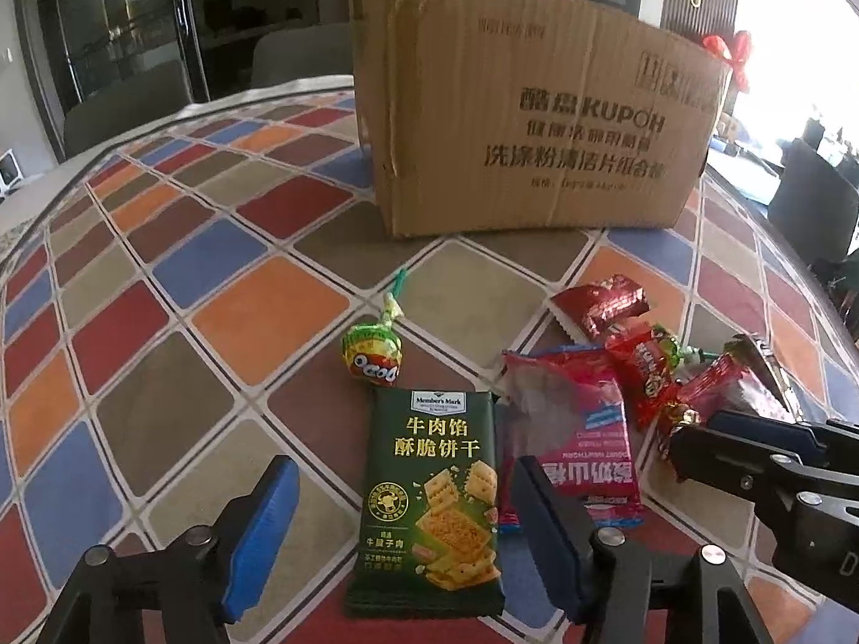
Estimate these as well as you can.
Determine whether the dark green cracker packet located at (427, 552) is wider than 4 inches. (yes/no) No.
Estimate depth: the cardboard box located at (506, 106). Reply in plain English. The range from the camera to the cardboard box located at (506, 106) is 5.8 inches.
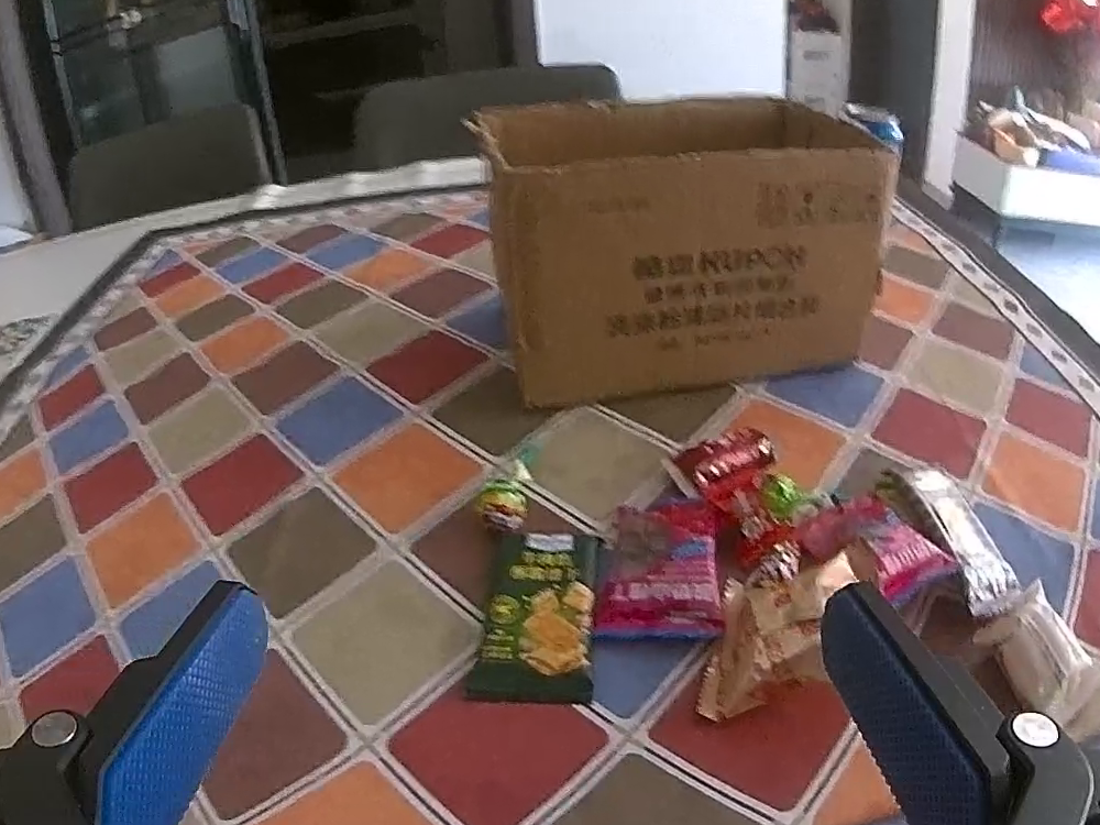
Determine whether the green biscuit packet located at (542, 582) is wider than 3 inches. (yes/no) No.
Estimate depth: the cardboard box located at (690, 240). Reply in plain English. The range from the camera to the cardboard box located at (690, 240) is 13.7 inches.
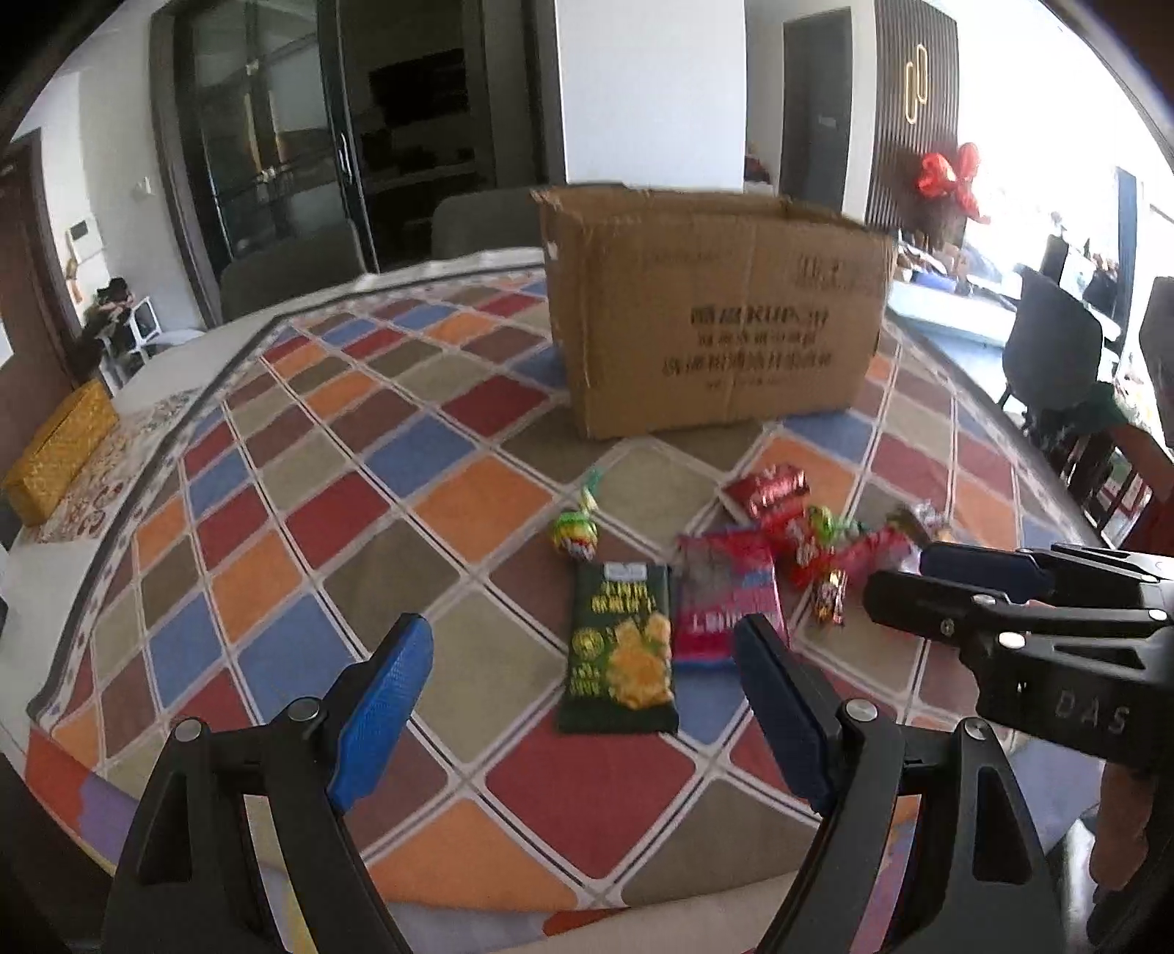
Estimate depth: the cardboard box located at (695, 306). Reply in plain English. The range from the camera to the cardboard box located at (695, 306) is 9.3 inches.
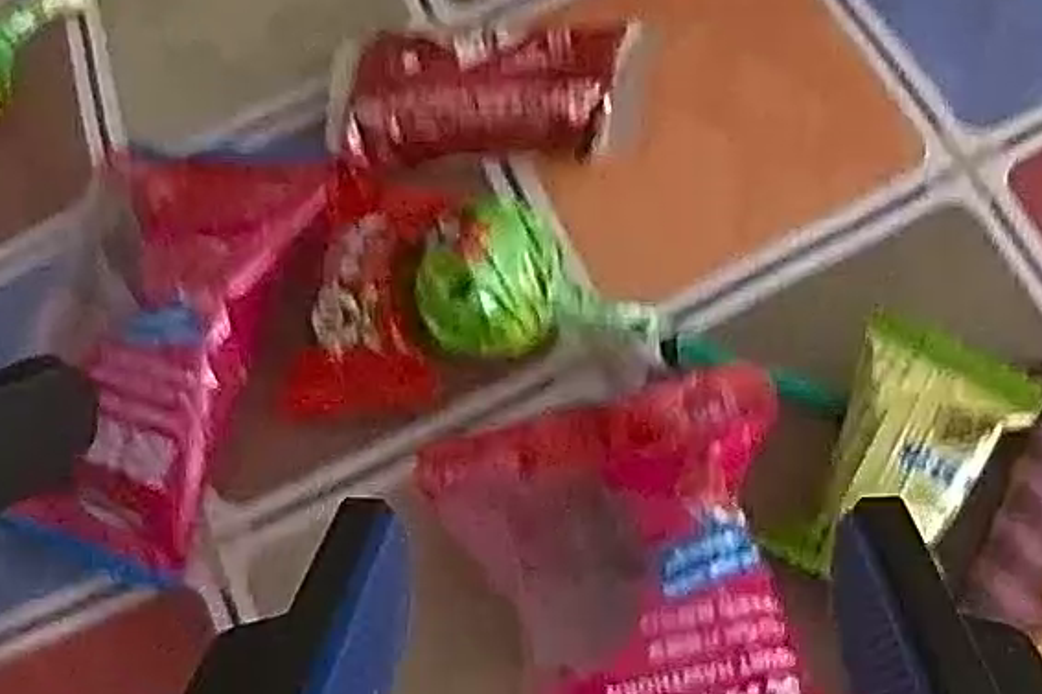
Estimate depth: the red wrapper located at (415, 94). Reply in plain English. The range from the camera to the red wrapper located at (415, 94) is 7.8 inches.
